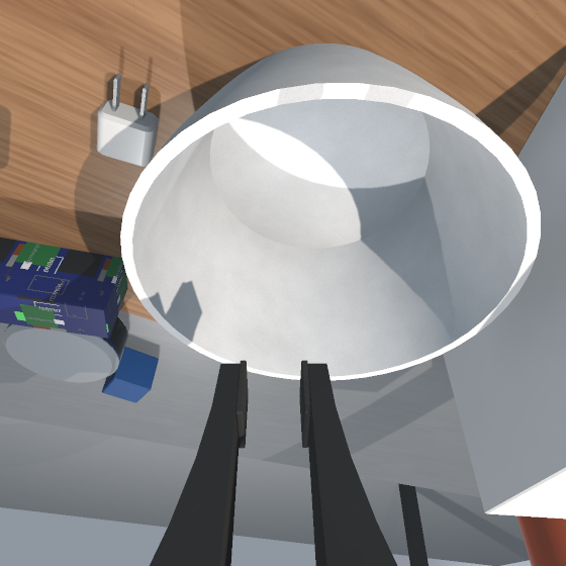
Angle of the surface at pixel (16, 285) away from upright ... 0°
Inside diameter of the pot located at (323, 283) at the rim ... 155 millimeters
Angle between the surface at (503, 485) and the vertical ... 0°
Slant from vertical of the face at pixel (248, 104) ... 89°
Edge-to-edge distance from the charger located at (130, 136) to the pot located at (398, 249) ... 20 millimeters
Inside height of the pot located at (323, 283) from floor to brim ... 84 millimeters
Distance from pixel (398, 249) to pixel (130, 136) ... 157 millimeters
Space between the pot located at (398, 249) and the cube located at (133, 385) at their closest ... 172 millimeters
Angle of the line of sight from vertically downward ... 48°
